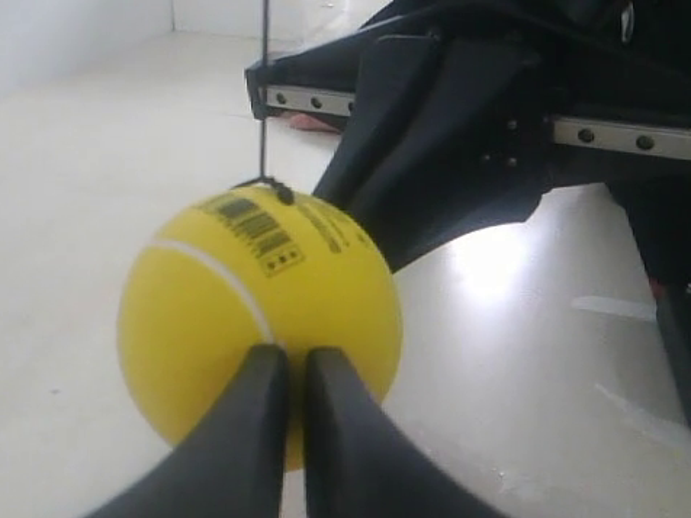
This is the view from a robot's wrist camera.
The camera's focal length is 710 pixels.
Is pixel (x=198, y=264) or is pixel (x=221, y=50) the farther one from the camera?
pixel (x=221, y=50)

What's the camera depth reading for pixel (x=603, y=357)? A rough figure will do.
18 in

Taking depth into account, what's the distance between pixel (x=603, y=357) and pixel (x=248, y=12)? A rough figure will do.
38 in

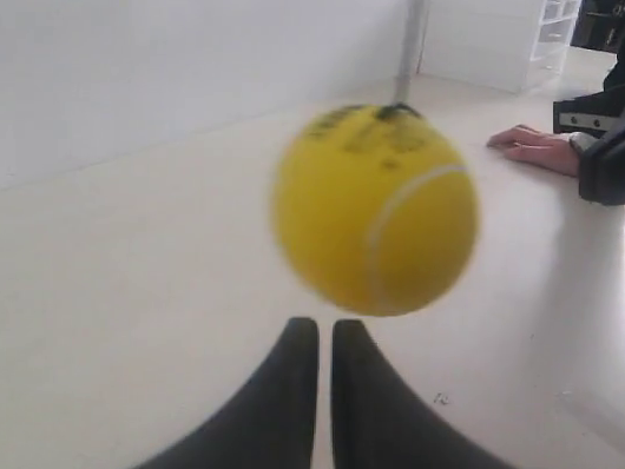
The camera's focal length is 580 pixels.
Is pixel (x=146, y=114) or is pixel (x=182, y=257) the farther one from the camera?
pixel (x=146, y=114)

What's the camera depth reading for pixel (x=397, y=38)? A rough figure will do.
47 in

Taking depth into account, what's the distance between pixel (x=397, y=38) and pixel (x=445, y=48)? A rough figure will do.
6 in

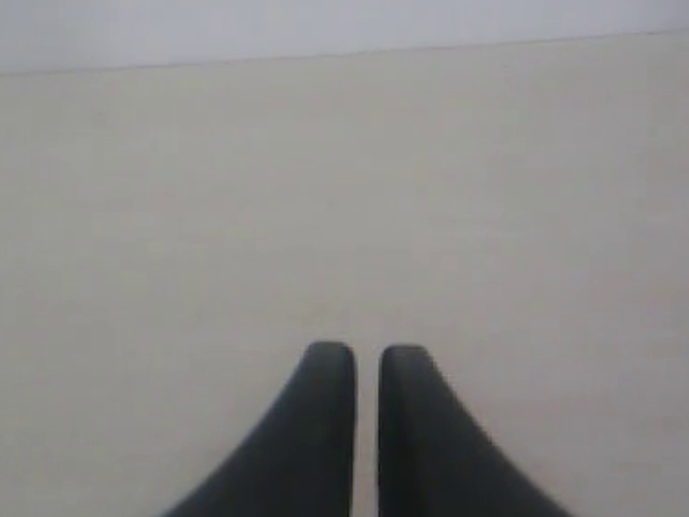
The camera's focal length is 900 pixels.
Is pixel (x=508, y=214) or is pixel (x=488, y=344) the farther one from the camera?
pixel (x=508, y=214)

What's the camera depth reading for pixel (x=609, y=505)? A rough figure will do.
13 in

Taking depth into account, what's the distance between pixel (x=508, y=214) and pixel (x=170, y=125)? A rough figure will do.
10 in

